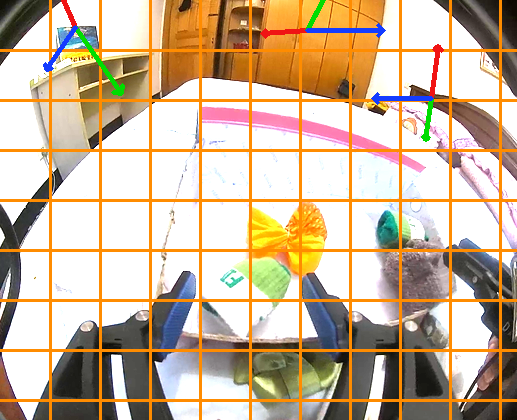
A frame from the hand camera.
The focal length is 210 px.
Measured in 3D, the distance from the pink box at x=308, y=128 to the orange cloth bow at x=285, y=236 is 10.2 cm.
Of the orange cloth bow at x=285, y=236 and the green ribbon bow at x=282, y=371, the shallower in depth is the green ribbon bow.
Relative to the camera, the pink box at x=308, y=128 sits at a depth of 17.6 cm.
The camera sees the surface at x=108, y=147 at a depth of 28.7 cm.
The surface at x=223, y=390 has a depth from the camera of 9.7 cm.
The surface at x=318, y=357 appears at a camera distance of 11.0 cm.
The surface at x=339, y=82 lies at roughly 227.6 cm from the camera.
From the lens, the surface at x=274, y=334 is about 13.0 cm away.
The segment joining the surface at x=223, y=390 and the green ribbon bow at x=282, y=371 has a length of 4.4 cm.
